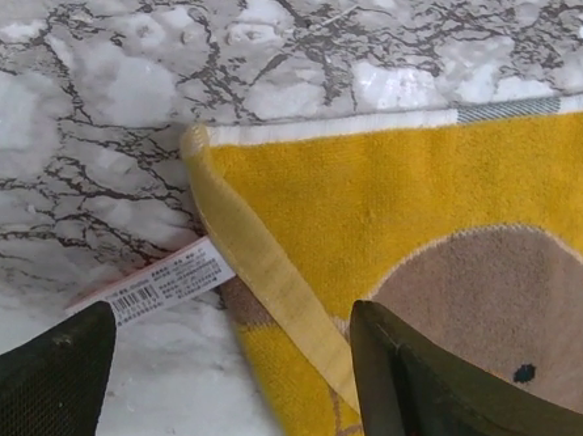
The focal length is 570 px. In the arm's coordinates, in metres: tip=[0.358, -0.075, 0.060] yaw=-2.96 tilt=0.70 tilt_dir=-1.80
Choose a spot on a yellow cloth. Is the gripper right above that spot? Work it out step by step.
Yellow cloth: pixel (571, 229)
Spot straight below the gripper: (195, 269)
Offset right in the image ≈ 0.162 m
Offset up in the image ≈ 0.002 m
Image right, in the arm's axes = (cos(yaw), sin(yaw)) = (cos(-2.96), sin(-2.96)) = (-0.984, -0.181)
Image up, in the arm's axes = (-sin(yaw), cos(yaw)) = (0.181, -0.984)
Move = offset right × image right + offset up × image up = 0.162 × (-0.984, -0.181) + 0.002 × (0.181, -0.984) = (-0.159, -0.031) m
Goal = tip + move = (0.358, -0.075) + (-0.159, -0.031) = (0.199, -0.106) m
Length of the move = √((-0.159)² + (-0.031)²) = 0.162 m
Lined up (within 0.02 m)? 0.162 ≥ 0.02, so no
